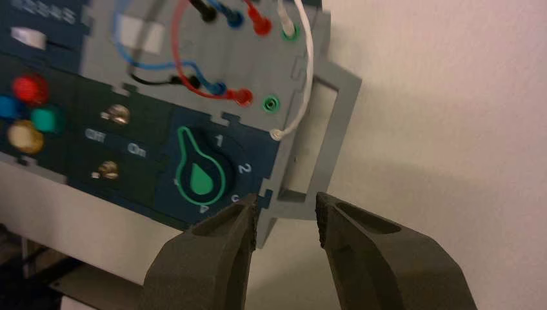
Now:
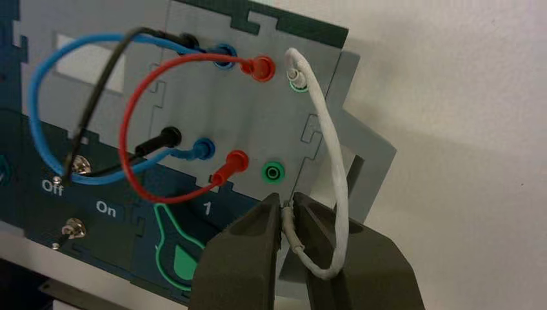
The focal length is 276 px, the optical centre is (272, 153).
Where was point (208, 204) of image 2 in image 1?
[219, 137]
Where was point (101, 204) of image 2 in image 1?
[132, 146]
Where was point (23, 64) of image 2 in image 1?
[87, 37]
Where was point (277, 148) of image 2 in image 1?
[274, 85]
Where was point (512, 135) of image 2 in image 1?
[465, 93]
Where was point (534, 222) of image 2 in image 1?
[495, 168]
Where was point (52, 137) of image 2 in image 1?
[100, 92]
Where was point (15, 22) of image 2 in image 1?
[85, 7]
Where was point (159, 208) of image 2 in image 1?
[182, 132]
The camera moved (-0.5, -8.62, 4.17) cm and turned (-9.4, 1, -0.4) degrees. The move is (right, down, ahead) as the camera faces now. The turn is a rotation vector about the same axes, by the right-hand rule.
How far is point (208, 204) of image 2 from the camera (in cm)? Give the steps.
Same point in image 1: (219, 137)
Lens distortion: small
Corrected for the turn = (219, 137) rotated by (9.4, -1, 0.4) degrees = (213, 90)
Disparity in y = 90 - 204 = -114 px
Pixels from centre = 90 - 153 = -63 px
Depth = (focal length * move down - pixels from centre * move ahead) / disparity = (276 * (-8.62) - (-63) * 4.17) / (-114) = (-2379.12 - (-262.71)) / (-114) = -2116.41 / (-114) = 18.6 cm
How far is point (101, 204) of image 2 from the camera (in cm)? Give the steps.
Same point in image 1: (132, 146)
Lens distortion: small
Corrected for the turn = (132, 146) rotated by (9.4, -1, 0.4) degrees = (123, 99)
Disparity in y = 99 - 204 = -105 px
Pixels from centre = 99 - 153 = -54 px
Depth = (focal length * move down - pixels from centre * move ahead) / disparity = (276 * (-8.62) - (-54) * 4.17) / (-105) = (-2379.12 - (-225.18)) / (-105) = -2153.94 / (-105) = 20.5 cm
